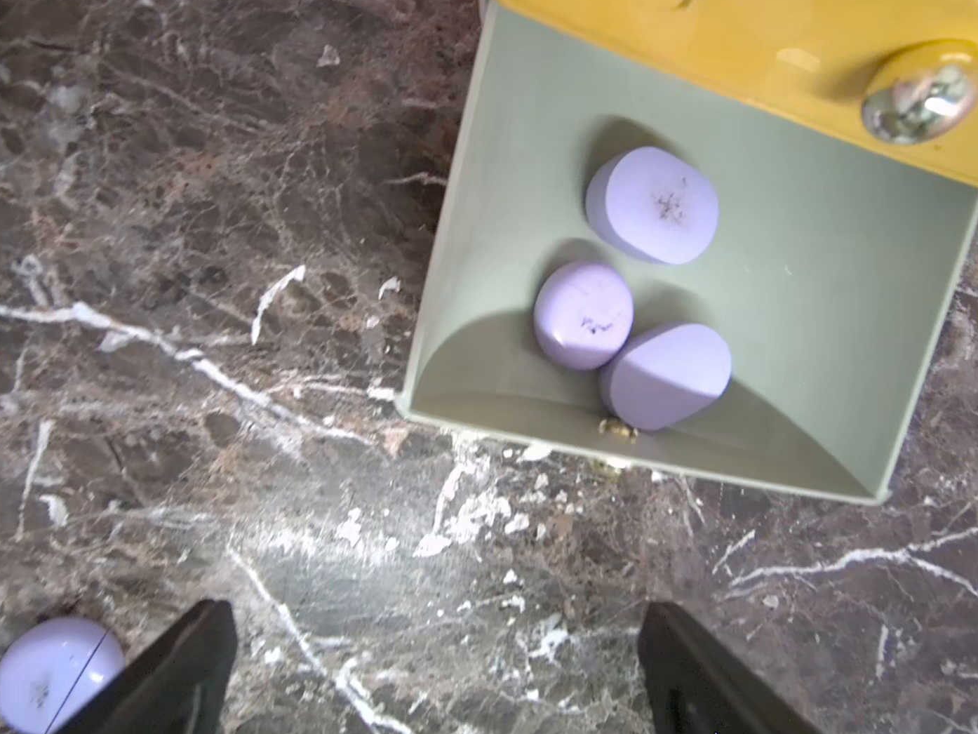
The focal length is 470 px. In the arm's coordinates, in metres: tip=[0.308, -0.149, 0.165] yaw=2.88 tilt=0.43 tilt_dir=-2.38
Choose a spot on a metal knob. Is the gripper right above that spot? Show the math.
Metal knob: pixel (925, 86)
Going straight down, the gripper lands at: (367, 433)
Gap right in the image ~ 0.124 m
Gap up in the image ~ 0.110 m
Image right, in the arm's axes = (cos(yaw), sin(yaw)) = (cos(2.88), sin(2.88)) = (-0.966, 0.259)
Image up, in the arm's axes = (-sin(yaw), cos(yaw)) = (-0.259, -0.966)
Move = gap right * image right + gap up * image up = 0.124 * (-0.966, 0.259) + 0.110 * (-0.259, -0.966) = (-0.148, -0.074) m
Goal = tip + move = (0.308, -0.149) + (-0.148, -0.074) = (0.160, -0.223) m
Distance to move = sqrt((-0.148)**2 + (-0.074)**2) = 0.165 m
Lined up (within 0.02 m)? 0.165 >= 0.02, so no
